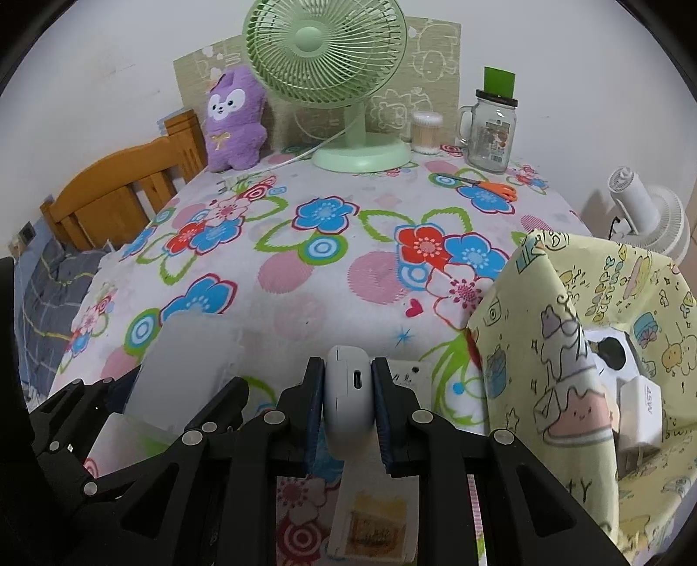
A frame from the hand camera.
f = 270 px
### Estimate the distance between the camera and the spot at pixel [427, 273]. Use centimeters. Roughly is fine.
23

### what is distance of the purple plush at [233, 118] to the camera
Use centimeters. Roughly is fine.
37

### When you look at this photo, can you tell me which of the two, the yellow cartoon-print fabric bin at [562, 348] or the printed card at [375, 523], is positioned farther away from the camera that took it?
printed card

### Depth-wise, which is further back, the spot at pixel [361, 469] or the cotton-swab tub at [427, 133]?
cotton-swab tub at [427, 133]

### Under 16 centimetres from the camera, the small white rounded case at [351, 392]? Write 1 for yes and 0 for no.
1

